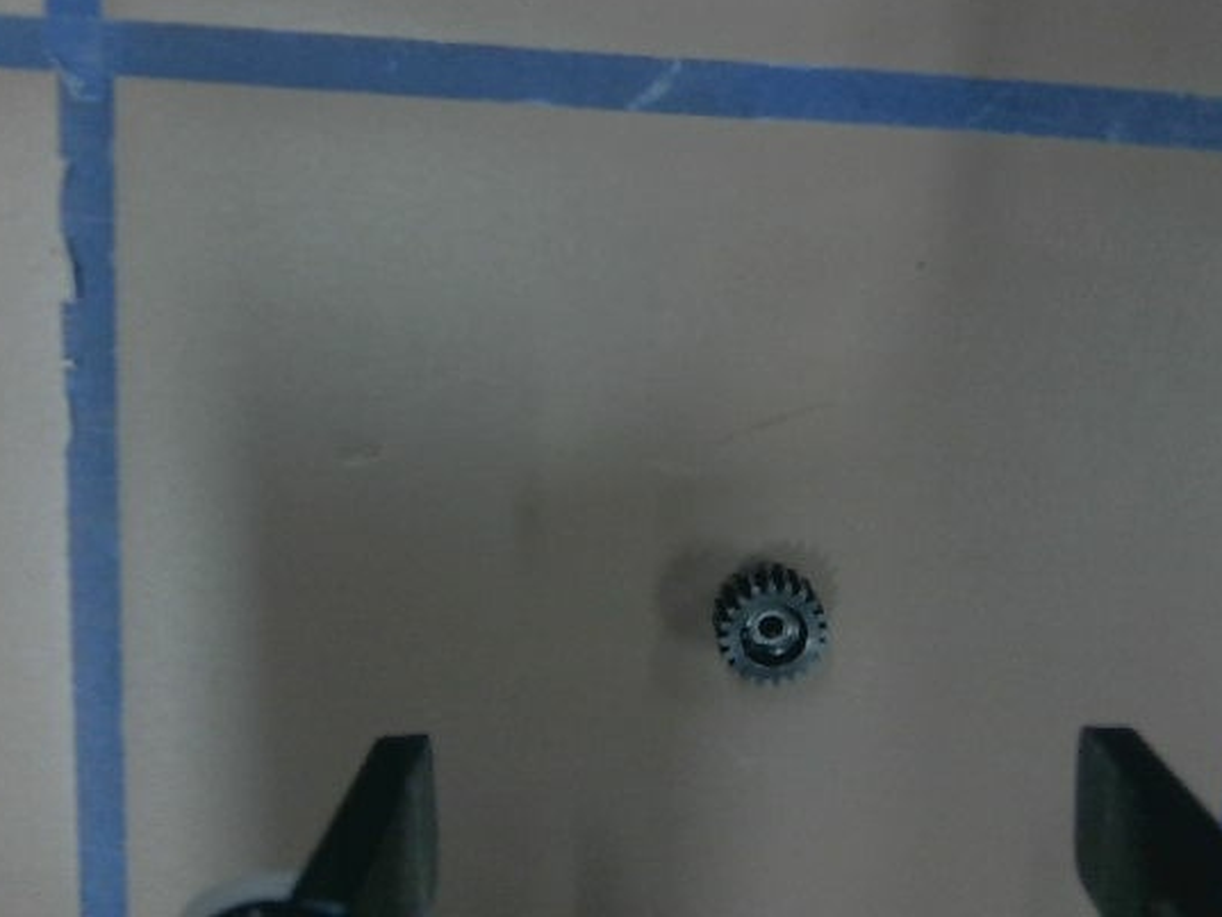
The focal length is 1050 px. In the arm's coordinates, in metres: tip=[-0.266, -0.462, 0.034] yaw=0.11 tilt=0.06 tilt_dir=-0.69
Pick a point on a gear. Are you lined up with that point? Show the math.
Gear: pixel (768, 620)
Spot straight below the gripper: (719, 627)
Offset right in the image ≈ 0.010 m
Offset up in the image ≈ 0.000 m
Image right, in the arm's axes = (cos(yaw), sin(yaw)) = (cos(0.11), sin(0.11)) = (0.994, 0.110)
Image up, in the arm's axes = (-sin(yaw), cos(yaw)) = (-0.110, 0.994)
Move = offset right · image right + offset up · image up = 0.010 · (0.994, 0.110) + 0.000 · (-0.110, 0.994) = (0.010, 0.001) m
Goal = tip + move = (-0.266, -0.462) + (0.010, 0.001) = (-0.256, -0.461) m
Distance to move = √(0.010² + 0.001²) = 0.010 m
Lined up (within 0.02 m)? 0.010 < 0.02, so yes
